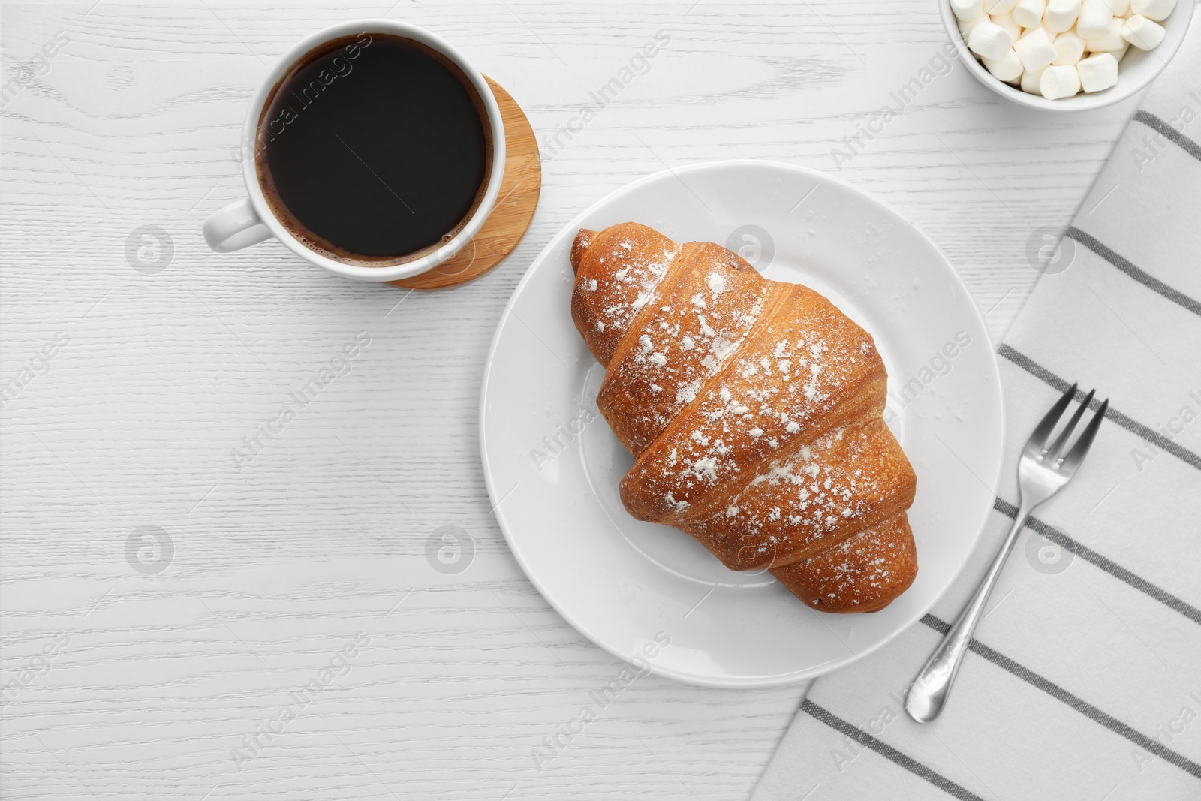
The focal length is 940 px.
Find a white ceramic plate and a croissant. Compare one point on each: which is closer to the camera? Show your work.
White ceramic plate: pixel (664, 561), depth ~ 38.8 cm
Croissant: pixel (747, 417), depth ~ 32.2 cm
Depths: 32.2 < 38.8
Answer: croissant
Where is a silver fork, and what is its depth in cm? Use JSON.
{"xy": [1033, 490], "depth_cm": 38.8}
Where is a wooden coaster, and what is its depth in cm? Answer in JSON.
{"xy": [501, 212], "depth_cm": 37.4}
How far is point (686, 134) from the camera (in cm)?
39.3
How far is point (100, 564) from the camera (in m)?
0.412
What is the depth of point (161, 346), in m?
0.405
